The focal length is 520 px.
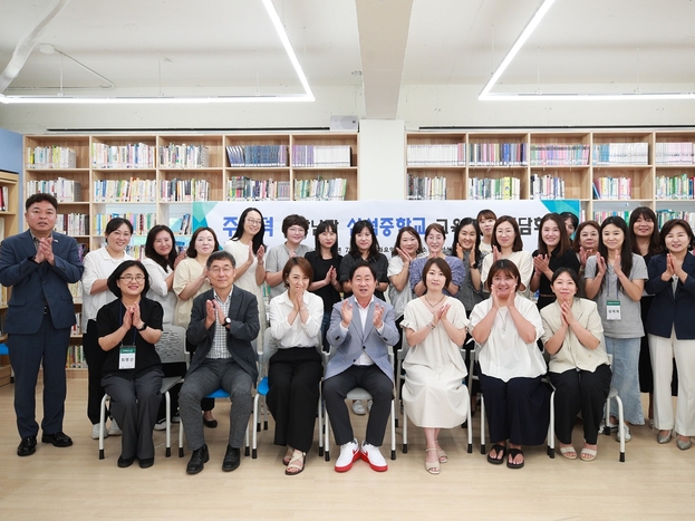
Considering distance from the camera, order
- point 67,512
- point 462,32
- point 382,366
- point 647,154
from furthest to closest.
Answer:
point 647,154 → point 462,32 → point 382,366 → point 67,512

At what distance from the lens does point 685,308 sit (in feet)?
11.5

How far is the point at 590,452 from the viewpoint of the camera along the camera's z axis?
11.0 ft

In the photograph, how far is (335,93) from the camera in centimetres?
636

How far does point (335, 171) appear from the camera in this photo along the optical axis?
20.4ft

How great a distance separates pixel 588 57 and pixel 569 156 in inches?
41.8

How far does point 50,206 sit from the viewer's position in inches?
140

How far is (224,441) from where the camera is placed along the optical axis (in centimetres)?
374

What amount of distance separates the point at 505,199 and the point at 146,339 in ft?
14.1

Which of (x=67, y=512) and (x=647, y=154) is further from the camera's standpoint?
(x=647, y=154)

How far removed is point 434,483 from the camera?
9.96 feet

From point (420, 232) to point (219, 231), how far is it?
2.08 meters

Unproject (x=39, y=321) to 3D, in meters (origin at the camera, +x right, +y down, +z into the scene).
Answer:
(-2.05, 0.41, 3.50)

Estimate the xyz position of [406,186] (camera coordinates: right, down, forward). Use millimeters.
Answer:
(686, -854, 6067)

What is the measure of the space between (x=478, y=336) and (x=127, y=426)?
2287 mm

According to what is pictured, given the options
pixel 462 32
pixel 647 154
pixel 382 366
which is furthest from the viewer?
pixel 647 154

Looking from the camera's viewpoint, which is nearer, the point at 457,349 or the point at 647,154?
the point at 457,349

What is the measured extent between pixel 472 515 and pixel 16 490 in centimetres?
252

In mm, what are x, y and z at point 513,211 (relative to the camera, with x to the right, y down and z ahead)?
(1695, -501, 5331)

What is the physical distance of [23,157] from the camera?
5.95m

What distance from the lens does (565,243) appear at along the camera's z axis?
12.5 feet

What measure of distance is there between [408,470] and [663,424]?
1.86m

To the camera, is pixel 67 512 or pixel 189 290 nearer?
pixel 67 512
